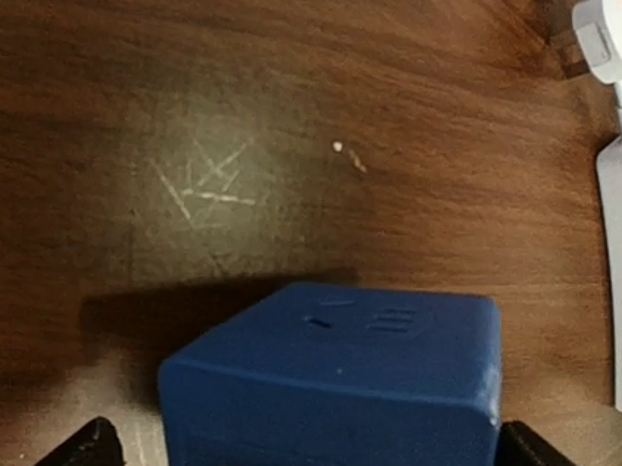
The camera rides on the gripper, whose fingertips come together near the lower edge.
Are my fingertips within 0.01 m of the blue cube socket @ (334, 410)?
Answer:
Nope.
